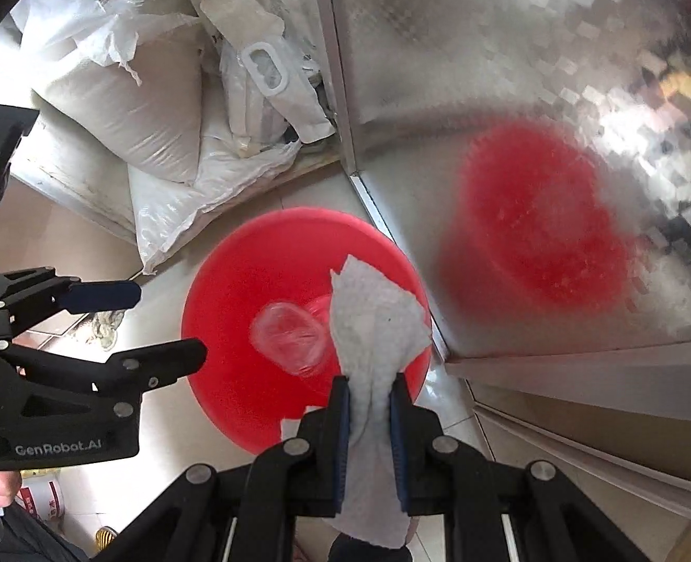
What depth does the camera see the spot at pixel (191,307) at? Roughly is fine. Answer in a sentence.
Along the camera's viewing axis, the spot at pixel (191,307) is 0.28 meters out.
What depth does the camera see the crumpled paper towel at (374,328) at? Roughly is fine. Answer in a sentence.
Along the camera's viewing axis, the crumpled paper towel at (374,328) is 0.12 meters out.
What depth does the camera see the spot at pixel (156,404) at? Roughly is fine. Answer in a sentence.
Along the camera's viewing axis, the spot at pixel (156,404) is 0.51 meters out.
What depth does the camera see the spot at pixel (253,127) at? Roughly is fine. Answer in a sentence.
Along the camera's viewing axis, the spot at pixel (253,127) is 0.38 meters out.
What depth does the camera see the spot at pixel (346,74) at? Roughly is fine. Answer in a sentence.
Along the camera's viewing axis, the spot at pixel (346,74) is 0.27 meters out.
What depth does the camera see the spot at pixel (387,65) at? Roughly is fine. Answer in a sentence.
Along the camera's viewing axis, the spot at pixel (387,65) is 0.18 meters out.
